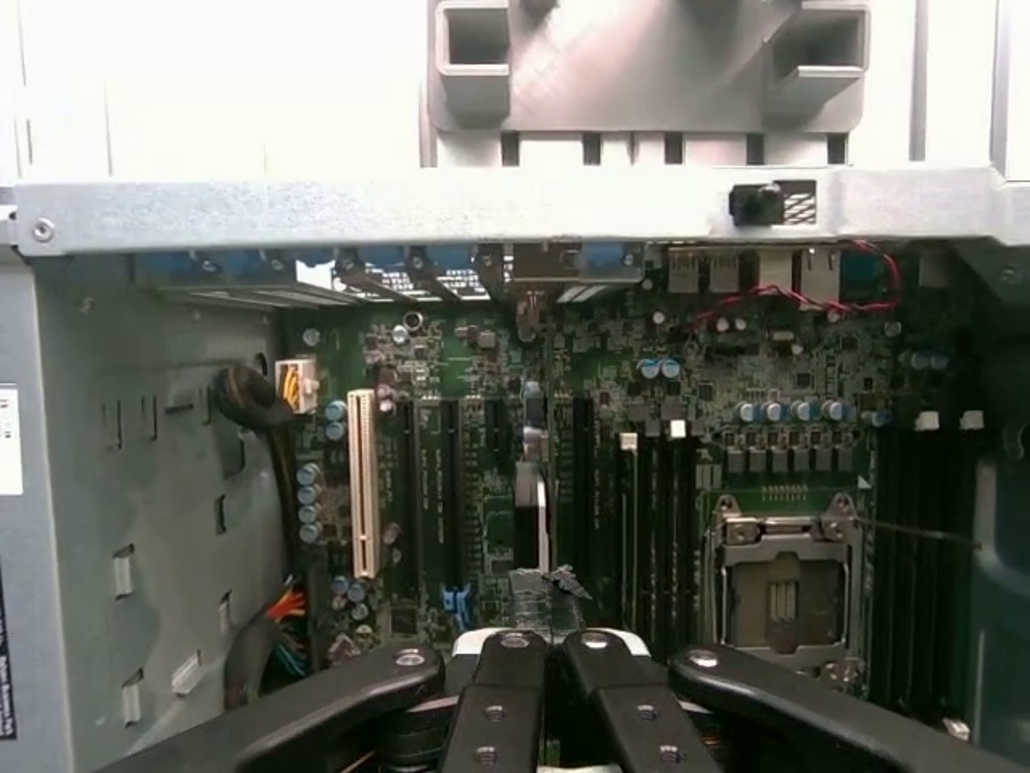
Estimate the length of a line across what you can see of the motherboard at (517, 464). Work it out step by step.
Physical size ≈ 27.7 cm
Opposite edges: (297, 461), (880, 471)
Size in pixels = sqrt((880 - 297)^2 + (471 - 461)^2) = 583 px
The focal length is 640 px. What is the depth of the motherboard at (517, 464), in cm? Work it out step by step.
Distance = focal length * physical size / size in pixels = 640 * 27.7 / 583 = 30.4 cm
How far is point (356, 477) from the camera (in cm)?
28.7
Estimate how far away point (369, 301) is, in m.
0.284
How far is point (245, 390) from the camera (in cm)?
23.6
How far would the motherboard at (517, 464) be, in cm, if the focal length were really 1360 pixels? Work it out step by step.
Distance = focal length * physical size / size in pixels = 1360 * 27.7 / 583 = 64.6 cm
